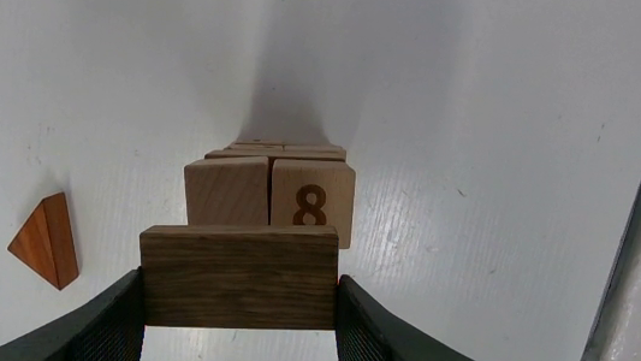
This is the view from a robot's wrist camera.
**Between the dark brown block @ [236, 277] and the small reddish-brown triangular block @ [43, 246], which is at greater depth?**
the small reddish-brown triangular block

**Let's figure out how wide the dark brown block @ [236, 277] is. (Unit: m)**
about 0.031 meters

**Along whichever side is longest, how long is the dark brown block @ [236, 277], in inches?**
about 2.3 inches

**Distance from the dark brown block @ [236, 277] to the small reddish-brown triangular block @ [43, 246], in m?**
about 0.195 meters

